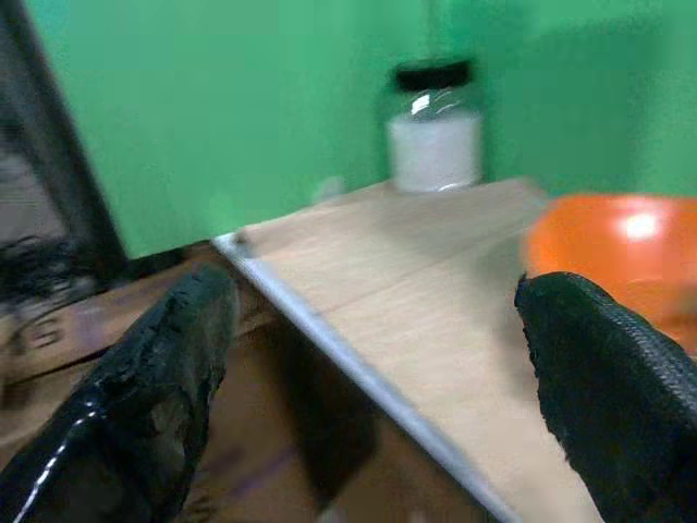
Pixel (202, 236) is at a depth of 21.2 inches.
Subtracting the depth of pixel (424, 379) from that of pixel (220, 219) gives 10.0 inches.
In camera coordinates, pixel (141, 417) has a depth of 2.4 inches.
